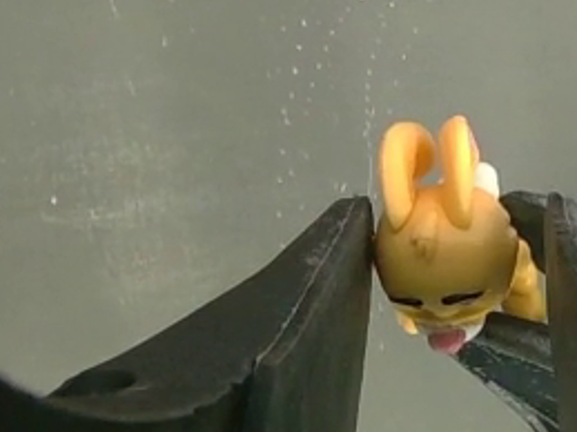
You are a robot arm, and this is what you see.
Please determine how far apart the surface at (313, 10) and the surface at (25, 90) are.
(A) 0.234 meters (B) 0.136 meters
(B) 0.136 meters
What's the depth of the surface at (154, 34) in this frame?
(A) 0.375 meters (B) 0.898 meters (C) 0.580 meters
(A) 0.375 meters
Q: distance between the surface at (569, 161) and the surface at (366, 141)?
(A) 0.289 meters (B) 0.150 meters (C) 0.557 meters
(B) 0.150 meters
